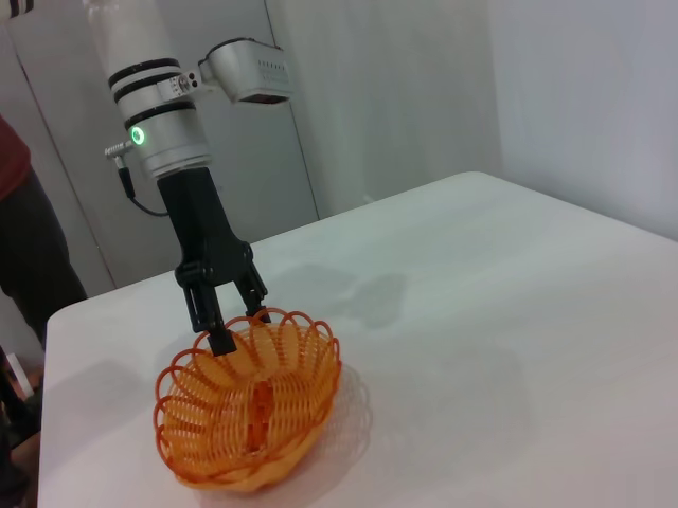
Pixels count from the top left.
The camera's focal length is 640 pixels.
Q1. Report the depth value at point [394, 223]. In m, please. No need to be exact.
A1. 0.81 m

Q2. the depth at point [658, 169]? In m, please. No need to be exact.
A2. 0.65 m

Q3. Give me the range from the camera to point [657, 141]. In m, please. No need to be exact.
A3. 0.64 m

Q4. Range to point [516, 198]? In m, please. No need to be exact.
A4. 0.82 m

